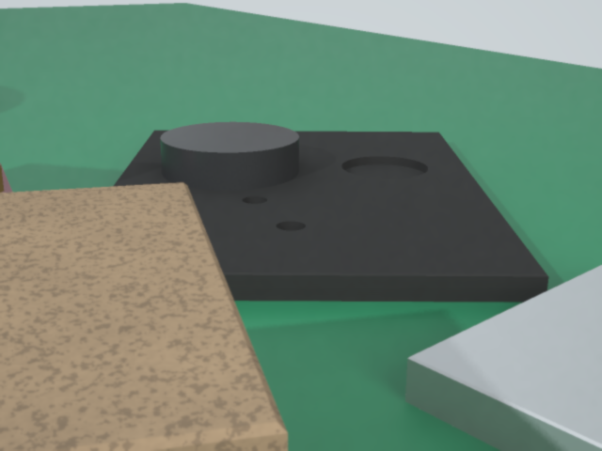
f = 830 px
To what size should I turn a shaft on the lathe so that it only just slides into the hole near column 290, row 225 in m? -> about 0.010 metres
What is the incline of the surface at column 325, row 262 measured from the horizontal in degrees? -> about 0 deg
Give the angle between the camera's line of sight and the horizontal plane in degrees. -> about 19 deg
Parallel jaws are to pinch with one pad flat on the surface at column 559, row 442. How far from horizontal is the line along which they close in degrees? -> about 0 deg
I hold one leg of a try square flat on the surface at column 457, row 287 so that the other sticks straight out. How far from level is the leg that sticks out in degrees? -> about 0 deg
